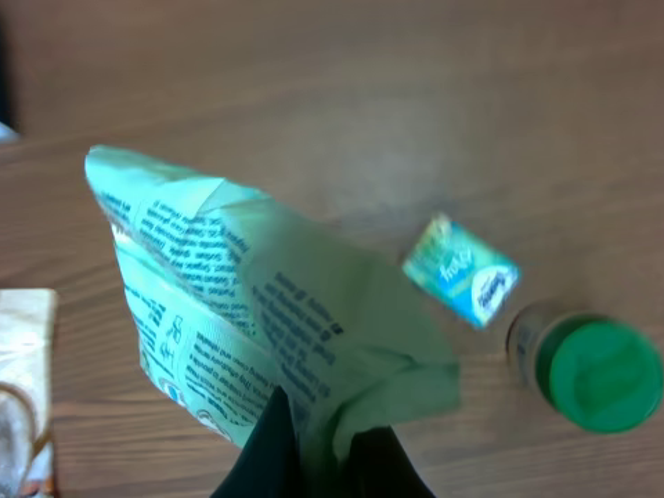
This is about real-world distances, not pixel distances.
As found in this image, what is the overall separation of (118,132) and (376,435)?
14.45 inches

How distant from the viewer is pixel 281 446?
6.9cm

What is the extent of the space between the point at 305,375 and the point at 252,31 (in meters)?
0.342

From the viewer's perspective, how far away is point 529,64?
1.109 ft

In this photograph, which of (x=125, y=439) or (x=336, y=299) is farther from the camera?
(x=125, y=439)

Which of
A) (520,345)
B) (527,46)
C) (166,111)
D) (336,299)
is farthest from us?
(166,111)

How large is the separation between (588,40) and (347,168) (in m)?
0.206

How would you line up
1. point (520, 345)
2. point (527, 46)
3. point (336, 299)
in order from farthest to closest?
point (527, 46) > point (520, 345) > point (336, 299)

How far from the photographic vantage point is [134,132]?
36.5 centimetres

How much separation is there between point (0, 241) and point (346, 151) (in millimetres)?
297

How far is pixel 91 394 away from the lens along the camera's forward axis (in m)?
0.369

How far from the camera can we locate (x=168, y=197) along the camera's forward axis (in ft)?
0.374

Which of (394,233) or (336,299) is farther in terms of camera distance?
(394,233)

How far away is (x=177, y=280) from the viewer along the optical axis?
114 mm

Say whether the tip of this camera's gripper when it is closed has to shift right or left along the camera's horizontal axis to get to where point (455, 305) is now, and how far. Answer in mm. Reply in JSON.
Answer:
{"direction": "right", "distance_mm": 87}

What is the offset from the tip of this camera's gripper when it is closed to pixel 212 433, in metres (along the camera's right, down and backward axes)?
(-0.097, 0.114, -0.266)

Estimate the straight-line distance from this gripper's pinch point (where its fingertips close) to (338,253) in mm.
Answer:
33

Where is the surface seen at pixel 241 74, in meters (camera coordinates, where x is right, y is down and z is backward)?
(-0.072, -0.139, -0.357)

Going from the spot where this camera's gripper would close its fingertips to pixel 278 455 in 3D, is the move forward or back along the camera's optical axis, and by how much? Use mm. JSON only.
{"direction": "back", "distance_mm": 29}

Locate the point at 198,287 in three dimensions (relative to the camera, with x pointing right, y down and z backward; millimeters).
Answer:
(-32, 9, -108)

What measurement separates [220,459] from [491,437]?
0.703 feet

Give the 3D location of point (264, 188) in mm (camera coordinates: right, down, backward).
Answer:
(-53, -48, -356)

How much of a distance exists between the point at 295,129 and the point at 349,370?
0.980 feet

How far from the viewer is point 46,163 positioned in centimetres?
37.1

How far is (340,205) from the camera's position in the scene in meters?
0.351

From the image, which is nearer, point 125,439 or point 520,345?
point 520,345

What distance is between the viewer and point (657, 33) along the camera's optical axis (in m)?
0.330
